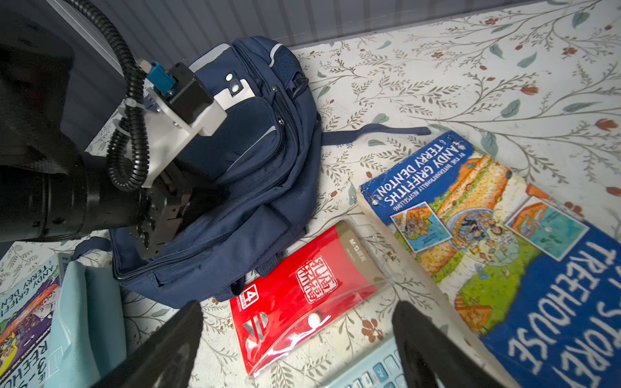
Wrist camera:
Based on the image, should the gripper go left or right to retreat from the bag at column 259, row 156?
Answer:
right
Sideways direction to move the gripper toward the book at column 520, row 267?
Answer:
right
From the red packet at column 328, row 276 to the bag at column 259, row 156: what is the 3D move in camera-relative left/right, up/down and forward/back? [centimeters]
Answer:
8.0 centimeters left, then 12.4 centimeters up, then 3.9 centimeters forward
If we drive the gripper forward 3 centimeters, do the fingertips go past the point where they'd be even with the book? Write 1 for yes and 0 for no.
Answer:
0
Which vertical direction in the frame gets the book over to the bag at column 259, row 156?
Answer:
up
